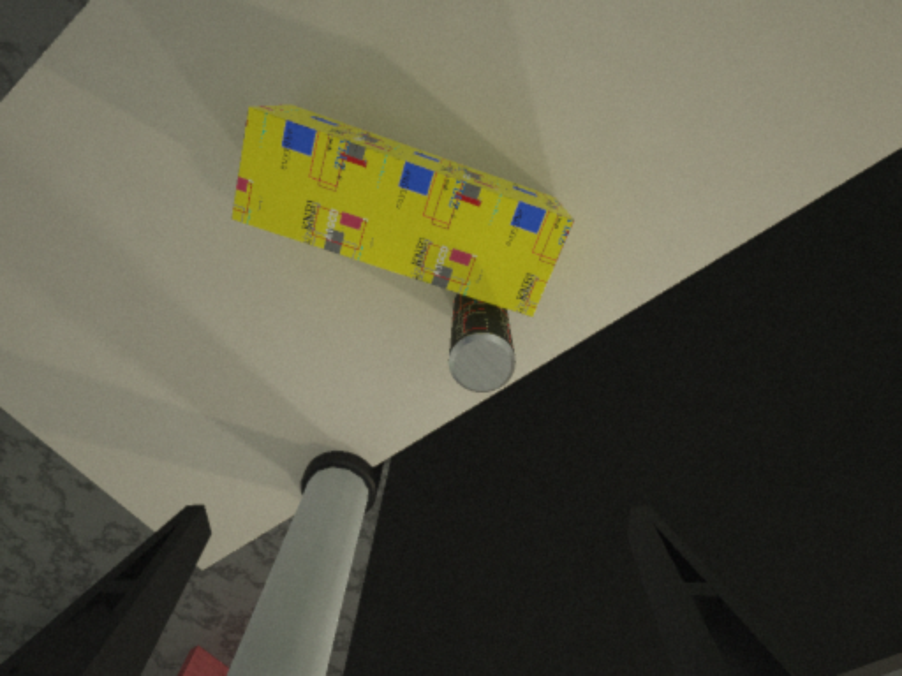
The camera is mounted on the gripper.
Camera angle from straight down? About 25°.
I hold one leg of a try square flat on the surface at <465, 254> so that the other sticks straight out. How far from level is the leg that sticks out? About 90°.
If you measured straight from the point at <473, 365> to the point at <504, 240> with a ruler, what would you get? About 3.9in.
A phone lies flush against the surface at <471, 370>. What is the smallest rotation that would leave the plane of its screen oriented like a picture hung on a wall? About 90°.
